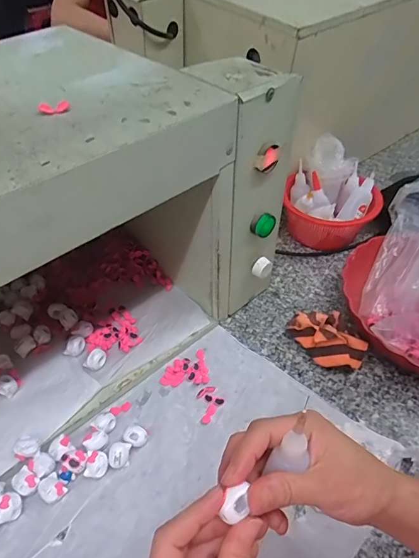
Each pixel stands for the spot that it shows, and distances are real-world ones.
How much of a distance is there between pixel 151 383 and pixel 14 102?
12.44 inches

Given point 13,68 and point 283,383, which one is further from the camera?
point 283,383

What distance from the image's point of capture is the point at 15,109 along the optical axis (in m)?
0.321

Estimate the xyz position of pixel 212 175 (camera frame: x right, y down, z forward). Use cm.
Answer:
(0.3, -9.2, 36.7)

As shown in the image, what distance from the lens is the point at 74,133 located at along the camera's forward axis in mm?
293

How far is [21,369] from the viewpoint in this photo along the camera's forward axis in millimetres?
459

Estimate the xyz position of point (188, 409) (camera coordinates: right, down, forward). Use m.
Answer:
(-0.025, 0.153, 0.447)

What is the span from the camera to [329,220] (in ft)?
1.938

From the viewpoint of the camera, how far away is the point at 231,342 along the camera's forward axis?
0.514 m

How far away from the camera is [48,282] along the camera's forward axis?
0.552 m

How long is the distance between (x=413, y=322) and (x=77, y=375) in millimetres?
416

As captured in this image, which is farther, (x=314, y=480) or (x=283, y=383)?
(x=283, y=383)

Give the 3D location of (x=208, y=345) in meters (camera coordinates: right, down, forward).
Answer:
(-0.002, 0.089, 0.514)

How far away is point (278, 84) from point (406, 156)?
1.990 ft

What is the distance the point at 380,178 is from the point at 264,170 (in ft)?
1.640

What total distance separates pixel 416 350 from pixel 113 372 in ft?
1.178

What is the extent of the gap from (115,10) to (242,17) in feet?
0.632

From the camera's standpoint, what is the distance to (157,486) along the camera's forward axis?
15.07 inches

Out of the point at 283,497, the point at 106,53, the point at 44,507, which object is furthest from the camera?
the point at 106,53

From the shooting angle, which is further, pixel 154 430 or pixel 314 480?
pixel 154 430

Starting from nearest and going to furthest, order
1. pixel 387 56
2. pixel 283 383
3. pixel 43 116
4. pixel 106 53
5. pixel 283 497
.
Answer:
1. pixel 283 497
2. pixel 43 116
3. pixel 106 53
4. pixel 283 383
5. pixel 387 56

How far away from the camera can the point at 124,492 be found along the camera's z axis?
1.238ft

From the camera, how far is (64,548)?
0.342m
